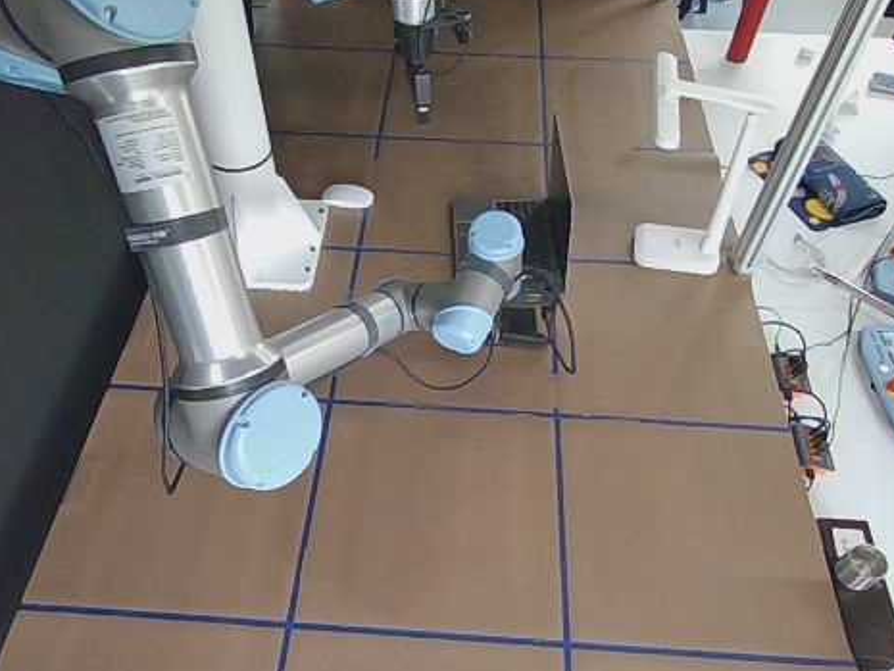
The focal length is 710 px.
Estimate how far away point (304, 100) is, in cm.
179.9
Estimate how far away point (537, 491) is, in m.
1.154
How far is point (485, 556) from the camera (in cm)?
108.6
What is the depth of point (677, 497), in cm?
115.0
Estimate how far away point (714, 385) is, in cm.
128.2
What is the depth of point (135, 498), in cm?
114.5
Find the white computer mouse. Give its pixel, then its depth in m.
(343, 195), 1.555 m
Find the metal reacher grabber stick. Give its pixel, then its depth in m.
(804, 258), 1.622 m
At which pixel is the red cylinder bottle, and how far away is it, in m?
(754, 8), 2.010 m
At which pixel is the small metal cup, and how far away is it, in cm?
(862, 566), 108.6 cm
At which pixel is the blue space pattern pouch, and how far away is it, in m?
(829, 193), 1.720 m
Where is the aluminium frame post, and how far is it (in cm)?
(862, 8), 102.3 cm
